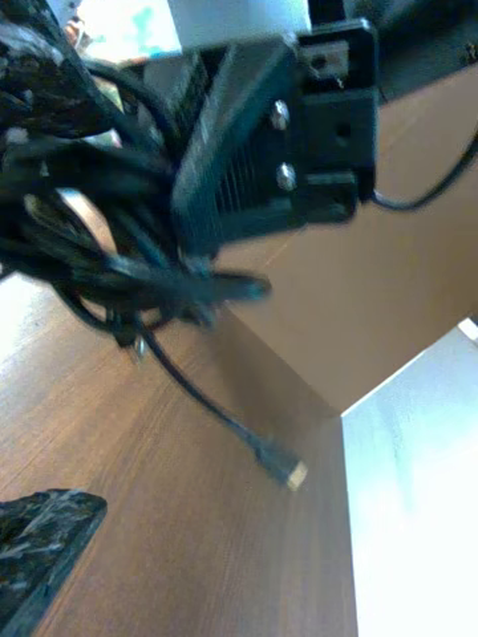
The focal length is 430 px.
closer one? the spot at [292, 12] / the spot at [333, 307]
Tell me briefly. the spot at [292, 12]
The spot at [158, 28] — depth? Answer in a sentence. The camera is 2.294 meters from the spot at [158, 28].
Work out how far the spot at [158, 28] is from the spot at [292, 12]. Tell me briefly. Around 2.626 meters, point to point.
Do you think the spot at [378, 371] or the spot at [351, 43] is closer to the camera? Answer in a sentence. The spot at [351, 43] is nearer.
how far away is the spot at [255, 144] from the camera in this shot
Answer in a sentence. I'd say 0.150 meters.
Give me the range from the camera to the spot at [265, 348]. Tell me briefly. 1.058 meters from the camera.
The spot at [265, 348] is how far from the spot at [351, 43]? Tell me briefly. Approximately 0.926 meters.
